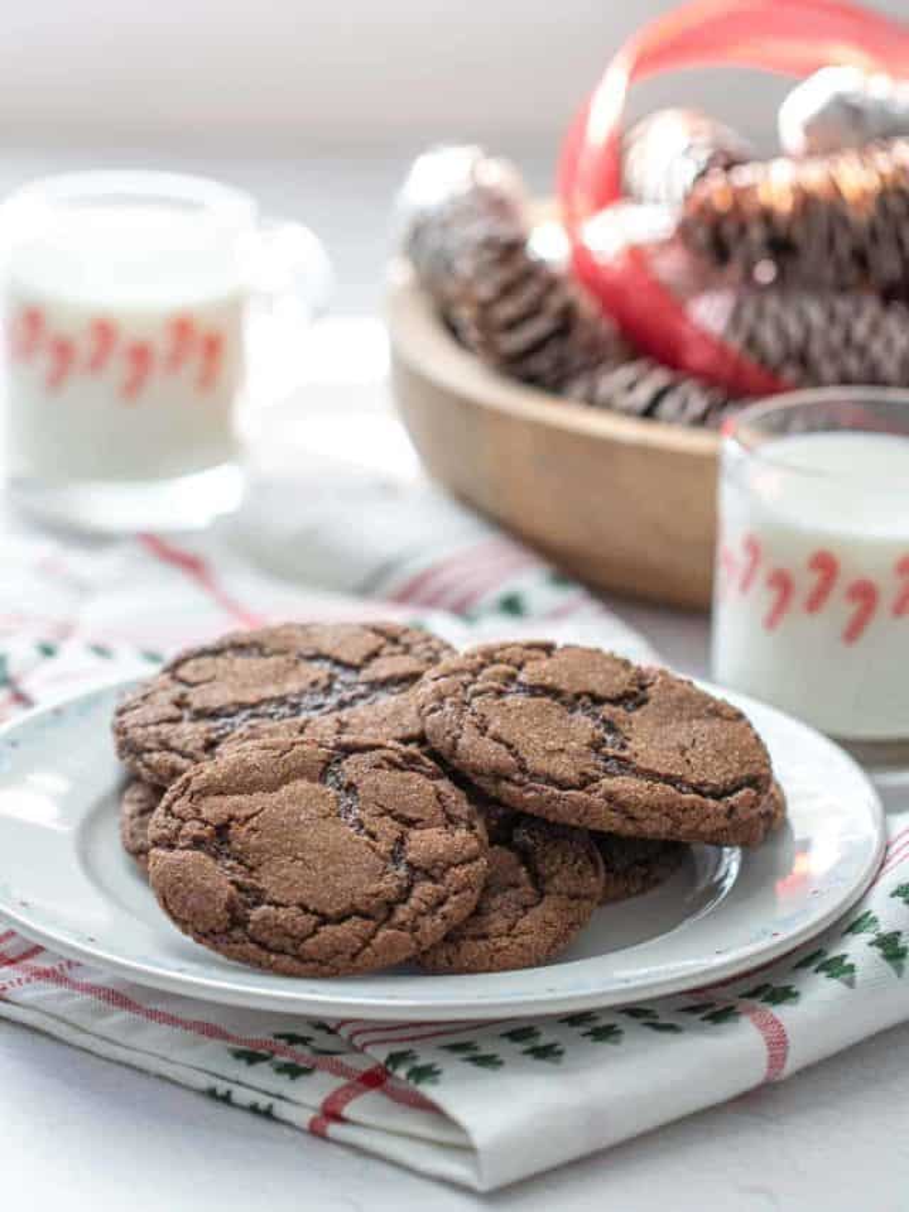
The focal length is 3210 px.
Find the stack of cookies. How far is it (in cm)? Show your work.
Location: (421, 794)
Endpoints: (125, 800), (773, 783)
Apparent size = sqrt((773 - 125)**2 + (800 - 783)**2) = 648 px
Actual size ~ 14.6 cm
Distance = focal length * actual size / apparent size = 3210 * 14.6 / 648 = 72.3 cm
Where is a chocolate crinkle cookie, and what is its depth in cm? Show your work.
Location: (600, 742)
Endpoints: (421, 688), (770, 799)
Apparent size = sqrt((770 - 421)**2 + (799 - 688)**2) = 366 px
Actual size ~ 8.4 cm
Distance = focal length * actual size / apparent size = 3210 * 8.4 / 366 = 73.7 cm
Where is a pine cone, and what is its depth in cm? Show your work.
Location: (502, 282)
Endpoints: (419, 162), (573, 372)
Apparent size = sqrt((573 - 419)**2 + (372 - 162)**2) = 260 px
Actual size ~ 7.7 cm
Distance = focal length * actual size / apparent size = 3210 * 7.7 / 260 = 95.1 cm
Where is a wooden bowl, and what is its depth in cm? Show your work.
Location: (558, 463)
Endpoints: (391, 347), (712, 569)
Apparent size = sqrt((712 - 391)**2 + (569 - 347)**2) = 390 px
Actual size ~ 11.4 cm
Distance = focal length * actual size / apparent size = 3210 * 11.4 / 390 = 93.8 cm
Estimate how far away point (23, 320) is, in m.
0.99
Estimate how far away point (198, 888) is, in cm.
70.4
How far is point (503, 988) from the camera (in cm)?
68.9
